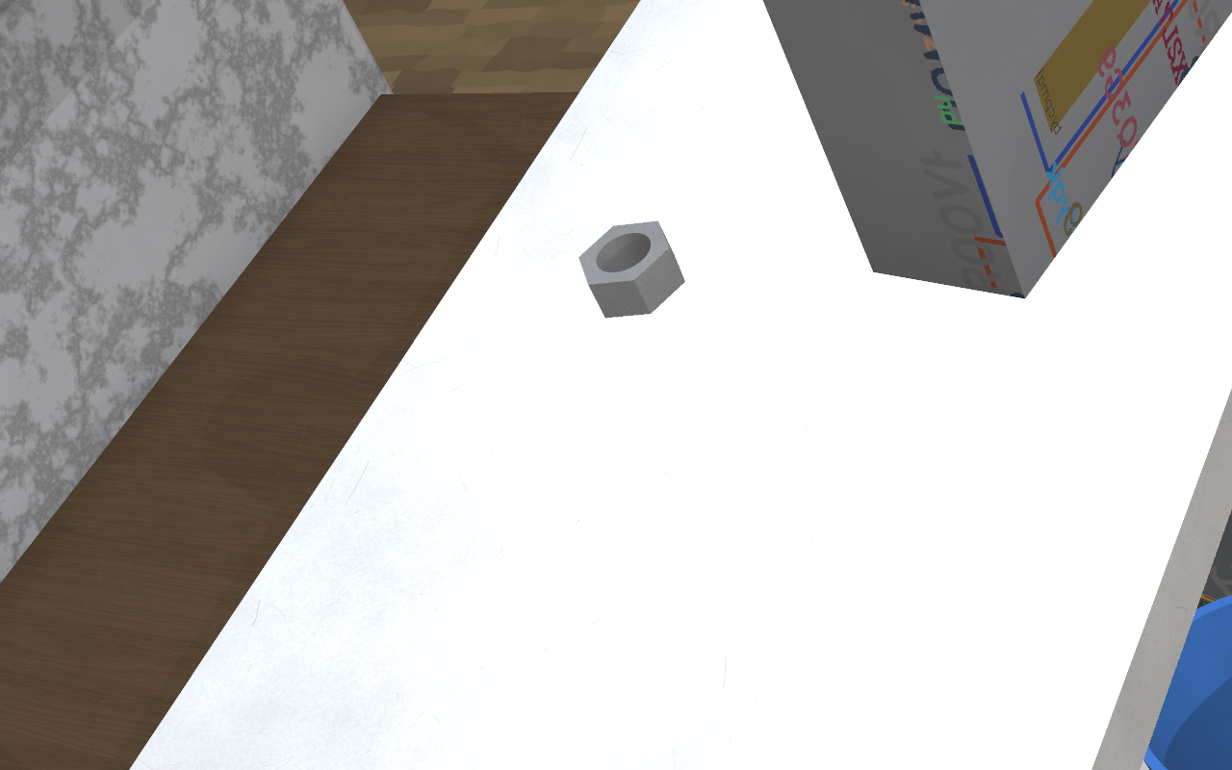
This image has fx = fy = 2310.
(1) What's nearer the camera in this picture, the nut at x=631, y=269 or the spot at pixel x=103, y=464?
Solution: the nut at x=631, y=269
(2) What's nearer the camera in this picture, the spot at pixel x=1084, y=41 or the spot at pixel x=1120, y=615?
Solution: the spot at pixel x=1120, y=615
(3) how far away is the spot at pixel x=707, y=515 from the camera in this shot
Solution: 447 millimetres
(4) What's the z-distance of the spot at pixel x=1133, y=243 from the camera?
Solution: 457 millimetres
